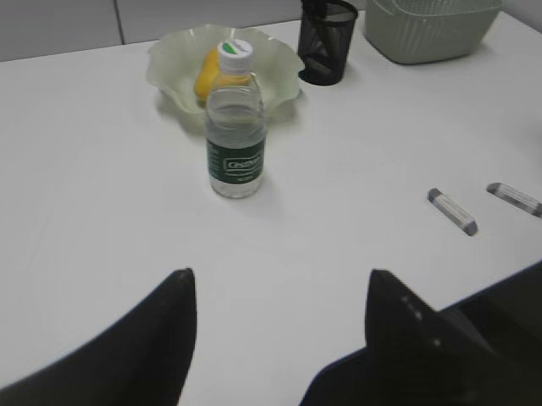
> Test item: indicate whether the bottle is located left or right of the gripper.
Left, no doubt.
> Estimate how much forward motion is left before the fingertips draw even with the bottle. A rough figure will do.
The bottle is 11 in ahead.
